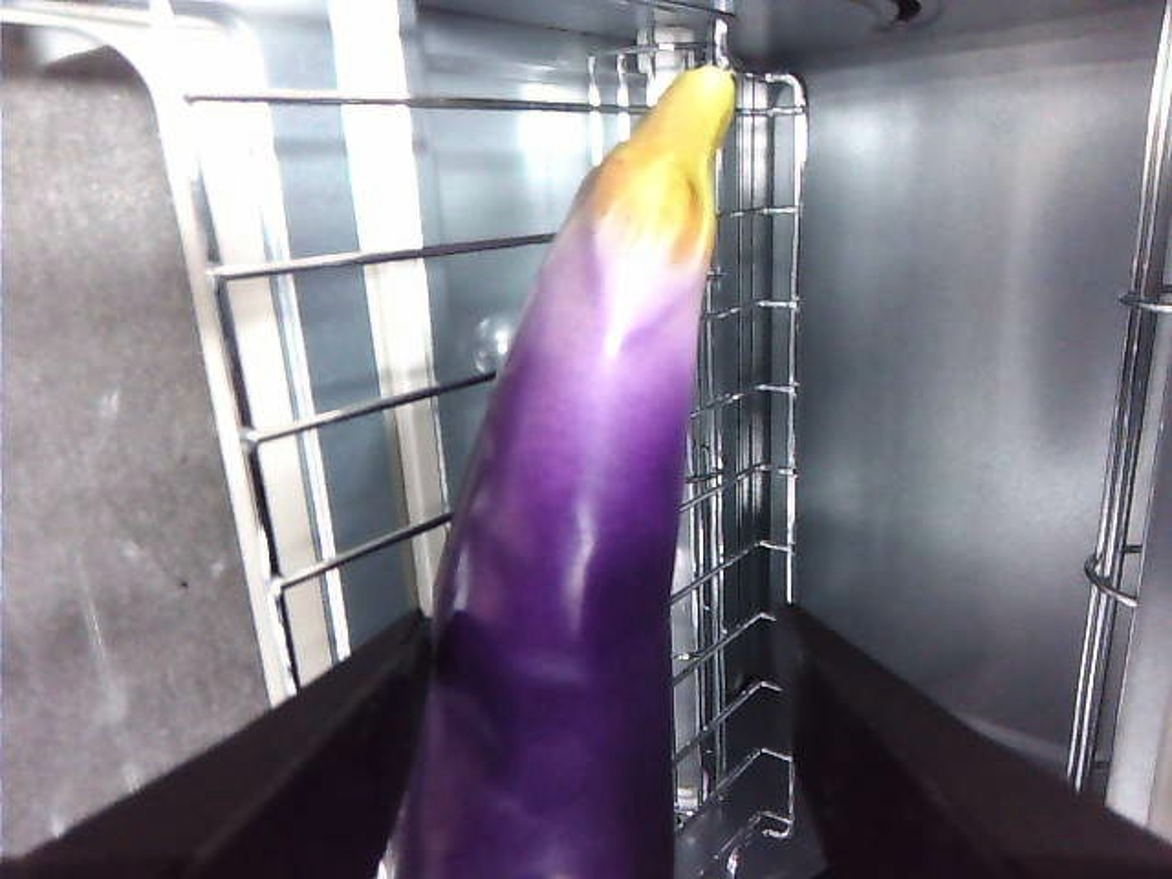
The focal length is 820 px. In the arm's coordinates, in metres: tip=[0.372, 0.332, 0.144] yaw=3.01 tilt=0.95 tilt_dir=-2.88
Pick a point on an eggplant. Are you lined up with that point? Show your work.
Eggplant: at (542, 760)
Where the gripper would land if it went straight down: (607, 635)
Offset right in the picture ≈ -0.017 m
Offset up in the picture ≈ -0.012 m
Picture right, in the arm's axes = (cos(yaw), sin(yaw)) = (cos(3.01), sin(3.01)) = (-0.991, 0.131)
Picture up, in the arm's axes = (-sin(yaw), cos(yaw)) = (-0.131, -0.991)
Move = offset right · picture right + offset up · picture up = -0.017 · (-0.991, 0.131) + (-0.012) · (-0.131, -0.991) = (0.018, 0.010) m
New position = tip + move = (0.372, 0.332) + (0.018, 0.010) = (0.390, 0.342) m
Length of the move = √(0.018² + 0.010²) = 0.021 m
Lined up (within 0.02 m)? 0.021 ≥ 0.02, so no
